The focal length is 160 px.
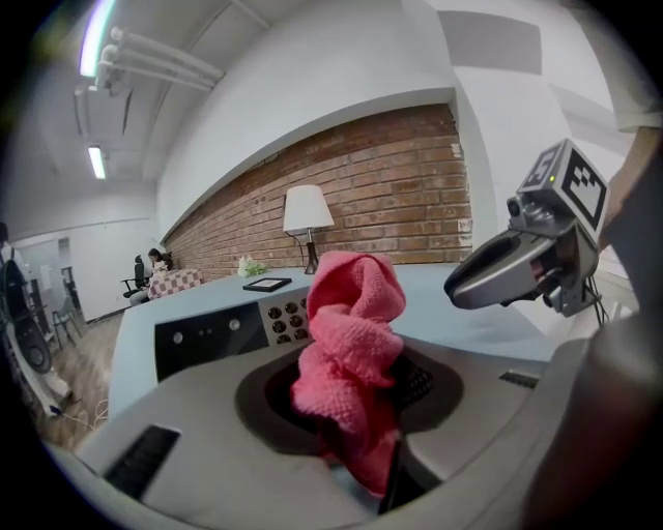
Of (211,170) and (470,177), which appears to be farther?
(211,170)

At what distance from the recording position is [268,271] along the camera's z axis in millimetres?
817

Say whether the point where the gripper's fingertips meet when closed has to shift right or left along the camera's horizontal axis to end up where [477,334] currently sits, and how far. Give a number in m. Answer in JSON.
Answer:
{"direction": "right", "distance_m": 0.191}

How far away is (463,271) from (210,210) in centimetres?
176.5

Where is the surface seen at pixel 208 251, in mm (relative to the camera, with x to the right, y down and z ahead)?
(-1324, -110, 1317)

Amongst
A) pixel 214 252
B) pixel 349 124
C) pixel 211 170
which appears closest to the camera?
pixel 349 124

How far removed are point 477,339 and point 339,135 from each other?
0.87 m

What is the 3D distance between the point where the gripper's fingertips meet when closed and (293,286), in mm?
433

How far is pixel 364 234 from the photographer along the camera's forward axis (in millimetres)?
669

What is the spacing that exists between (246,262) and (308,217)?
445 mm

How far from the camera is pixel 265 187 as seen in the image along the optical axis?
0.85 m

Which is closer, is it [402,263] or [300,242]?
[402,263]

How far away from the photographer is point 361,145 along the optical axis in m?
0.59

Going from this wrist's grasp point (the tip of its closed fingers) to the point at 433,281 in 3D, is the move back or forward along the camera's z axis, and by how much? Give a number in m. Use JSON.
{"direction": "forward", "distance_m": 0.292}

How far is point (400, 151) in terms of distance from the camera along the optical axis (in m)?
0.54

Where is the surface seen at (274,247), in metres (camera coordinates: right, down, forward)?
(-0.393, -0.085, 0.901)

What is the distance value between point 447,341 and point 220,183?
4.702 ft

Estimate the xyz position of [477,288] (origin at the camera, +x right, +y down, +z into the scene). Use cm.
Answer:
(11.7, 2.2, 10.6)

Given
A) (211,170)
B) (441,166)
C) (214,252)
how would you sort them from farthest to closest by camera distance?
(214,252) → (211,170) → (441,166)

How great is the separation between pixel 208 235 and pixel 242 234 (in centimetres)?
64.2

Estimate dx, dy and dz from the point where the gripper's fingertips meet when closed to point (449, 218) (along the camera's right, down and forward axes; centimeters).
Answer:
(41.7, -21.9, 40.9)

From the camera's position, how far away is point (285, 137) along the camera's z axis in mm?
602

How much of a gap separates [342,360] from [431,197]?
66.1 centimetres

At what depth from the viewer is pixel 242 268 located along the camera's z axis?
720 millimetres

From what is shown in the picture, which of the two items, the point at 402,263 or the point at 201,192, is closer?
the point at 402,263

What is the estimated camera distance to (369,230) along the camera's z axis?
2.154ft

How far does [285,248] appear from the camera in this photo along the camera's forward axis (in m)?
0.86
